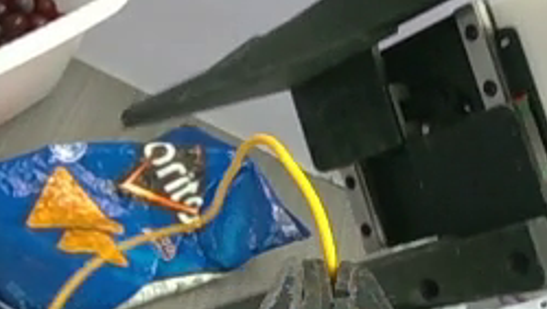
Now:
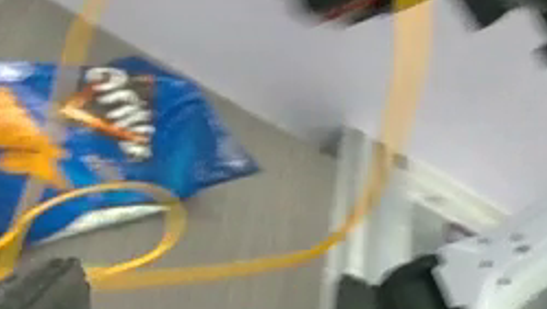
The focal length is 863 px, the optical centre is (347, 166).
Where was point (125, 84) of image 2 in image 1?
[177, 157]
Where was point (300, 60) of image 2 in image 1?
hidden
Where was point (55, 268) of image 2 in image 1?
on the gripper
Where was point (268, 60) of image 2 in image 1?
hidden
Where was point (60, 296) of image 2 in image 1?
on the gripper
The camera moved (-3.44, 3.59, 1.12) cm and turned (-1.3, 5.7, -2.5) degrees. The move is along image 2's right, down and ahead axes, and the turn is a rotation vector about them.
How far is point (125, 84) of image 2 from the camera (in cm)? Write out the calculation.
Same point in image 1: (177, 157)
Lens distortion: small
Without the rotation = (177, 157) rotated by (1.3, -5.7, 2.5) degrees = (87, 127)
Parallax in y = 127 - 84 = 43 px
Pixels from centre = 127 - 166 = -39 px
Depth = (focal length * move down - pixels from centre * move ahead) / parallax = (863 * 3.59 - (-39) * 1.12) / 43 = (3098.17 - (-43.68)) / 43 = 3141.85 / 43 = 73.1 cm
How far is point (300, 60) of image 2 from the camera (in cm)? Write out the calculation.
Same point in image 1: hidden, so can't triangulate
Depth by eye ≈ 90.5 cm
